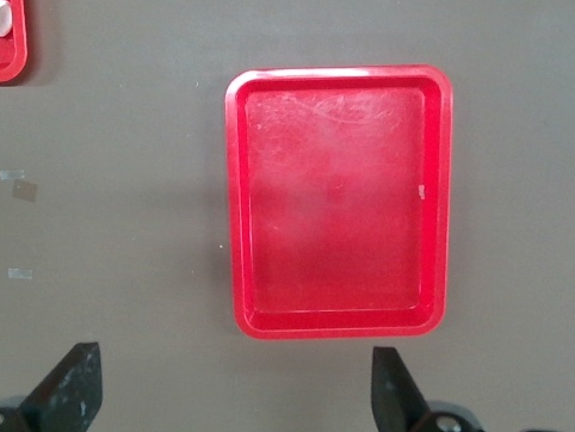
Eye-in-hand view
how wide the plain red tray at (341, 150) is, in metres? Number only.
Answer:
0.259
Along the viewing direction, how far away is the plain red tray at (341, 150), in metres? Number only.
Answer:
0.570
